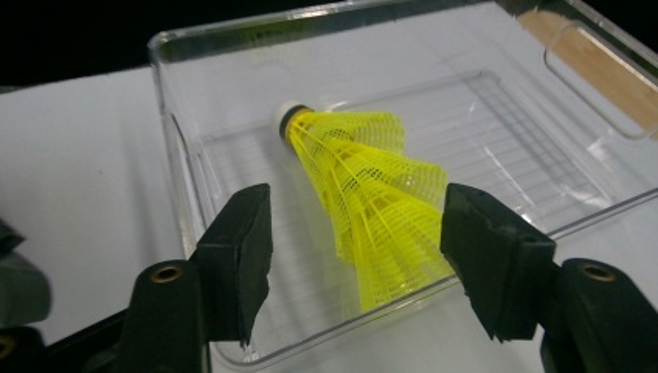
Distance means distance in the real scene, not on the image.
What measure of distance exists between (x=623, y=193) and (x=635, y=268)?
56mm

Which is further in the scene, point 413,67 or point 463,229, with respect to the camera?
point 413,67

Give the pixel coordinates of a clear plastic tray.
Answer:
[187,47]

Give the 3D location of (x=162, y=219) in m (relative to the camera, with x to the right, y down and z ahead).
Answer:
(-0.095, 0.019, 0.193)

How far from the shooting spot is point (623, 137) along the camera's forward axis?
0.859ft

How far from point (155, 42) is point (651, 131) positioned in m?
0.358

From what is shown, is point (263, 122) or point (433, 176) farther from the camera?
point (263, 122)

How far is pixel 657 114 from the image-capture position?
0.933 ft

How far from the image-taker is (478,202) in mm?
84

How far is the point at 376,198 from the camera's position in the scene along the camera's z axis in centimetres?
14.9

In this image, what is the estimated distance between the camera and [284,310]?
6.75 inches

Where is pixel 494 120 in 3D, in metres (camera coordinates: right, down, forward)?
(0.128, -0.051, 0.259)

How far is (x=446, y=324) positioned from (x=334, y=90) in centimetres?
17.9

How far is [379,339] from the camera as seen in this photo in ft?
0.552

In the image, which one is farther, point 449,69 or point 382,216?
point 449,69

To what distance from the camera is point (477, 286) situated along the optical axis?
0.081 meters

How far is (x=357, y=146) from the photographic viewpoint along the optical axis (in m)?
0.168

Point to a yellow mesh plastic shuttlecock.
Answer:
[365,210]

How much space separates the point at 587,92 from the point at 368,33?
19.7 centimetres
